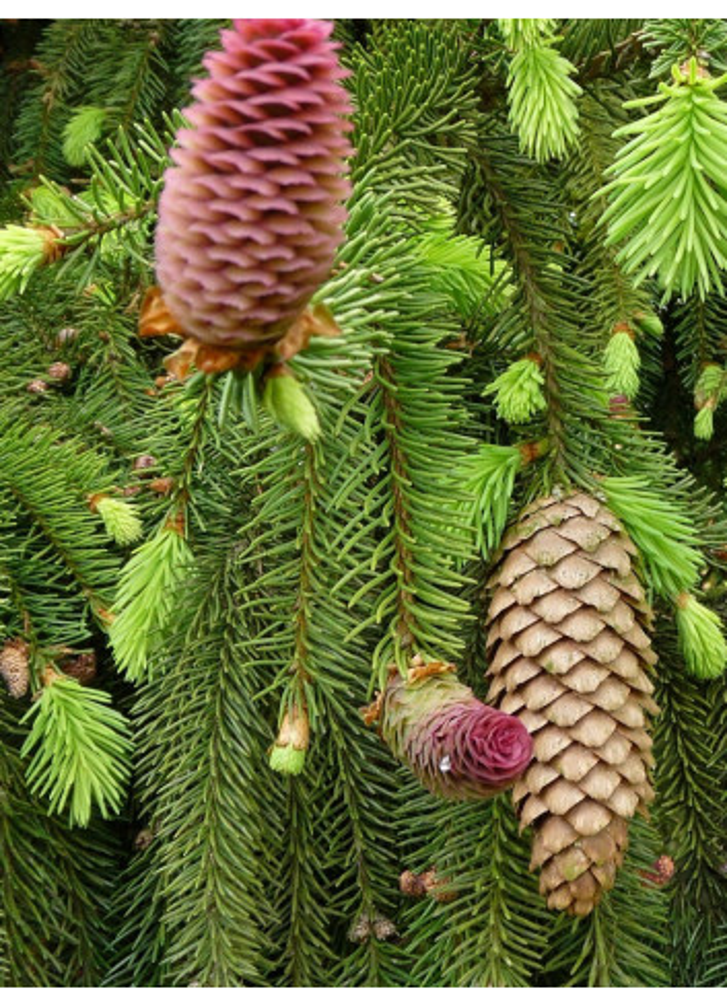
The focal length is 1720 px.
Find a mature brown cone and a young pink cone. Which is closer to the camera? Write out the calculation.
Mature brown cone: pixel (575, 690), depth ~ 41.4 cm
Young pink cone: pixel (256, 184), depth ~ 31.8 cm
Compare the depths: 31.8 < 41.4
Answer: young pink cone
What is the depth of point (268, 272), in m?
0.32
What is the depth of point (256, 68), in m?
0.32
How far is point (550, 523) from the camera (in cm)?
42.7
